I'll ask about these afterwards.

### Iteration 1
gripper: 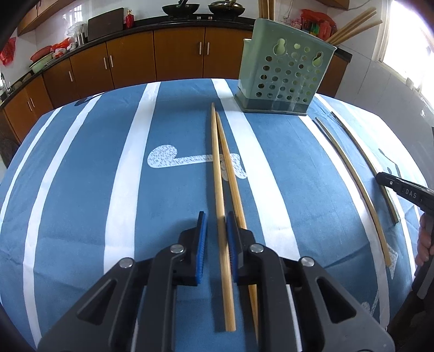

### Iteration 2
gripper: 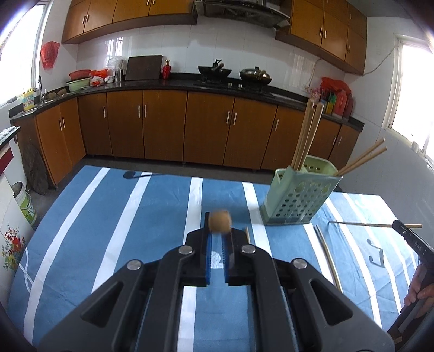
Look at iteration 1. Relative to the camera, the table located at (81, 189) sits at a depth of 5.4 in.
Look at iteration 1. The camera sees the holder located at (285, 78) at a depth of 7.7 in.

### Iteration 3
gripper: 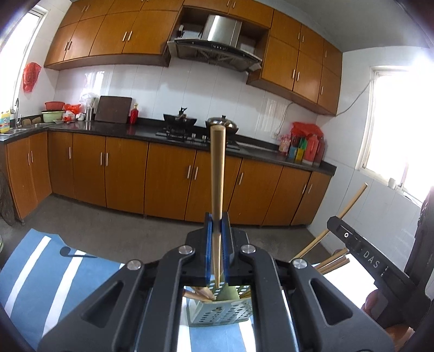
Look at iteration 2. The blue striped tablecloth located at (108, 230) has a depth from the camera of 10.2 in.
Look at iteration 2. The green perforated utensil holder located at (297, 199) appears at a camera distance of 11.6 in.
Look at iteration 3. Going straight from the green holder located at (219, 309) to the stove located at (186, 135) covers 55.6 in.
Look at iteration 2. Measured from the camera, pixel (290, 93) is 67.8 in away.
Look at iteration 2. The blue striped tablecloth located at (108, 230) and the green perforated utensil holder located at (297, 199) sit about 14.5 in from each other.
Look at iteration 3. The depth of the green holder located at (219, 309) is 7.6 in.
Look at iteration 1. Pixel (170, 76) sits 45.5 in from the camera.
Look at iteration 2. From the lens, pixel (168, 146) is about 59.0 in away.
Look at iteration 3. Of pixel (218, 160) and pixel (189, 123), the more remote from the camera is pixel (189, 123).
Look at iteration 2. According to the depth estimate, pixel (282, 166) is 65.8 in from the camera.
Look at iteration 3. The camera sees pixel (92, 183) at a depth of 48.1 in.
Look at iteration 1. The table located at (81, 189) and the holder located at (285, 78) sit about 11.8 in from each other.
